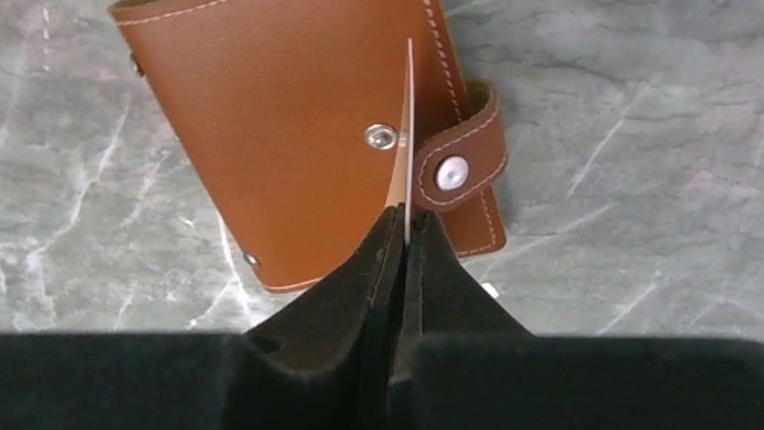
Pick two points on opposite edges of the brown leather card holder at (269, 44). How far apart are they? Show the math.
True size: about 8.2 cm
Opposite edges: (186, 149), (487, 83)
Apparent size = sqrt((487 - 186)^2 + (149 - 83)^2) = 308 px
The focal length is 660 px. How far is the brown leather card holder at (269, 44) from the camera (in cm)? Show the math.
Depth = focal length * true size / apparent size = 660 * 8.2 / 308 = 17.6 cm
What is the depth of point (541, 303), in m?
0.233
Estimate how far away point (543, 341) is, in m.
0.033
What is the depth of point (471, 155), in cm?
16.8
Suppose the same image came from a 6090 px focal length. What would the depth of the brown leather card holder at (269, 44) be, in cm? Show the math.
Depth = focal length * true size / apparent size = 6090 * 8.2 / 308 = 162.1 cm
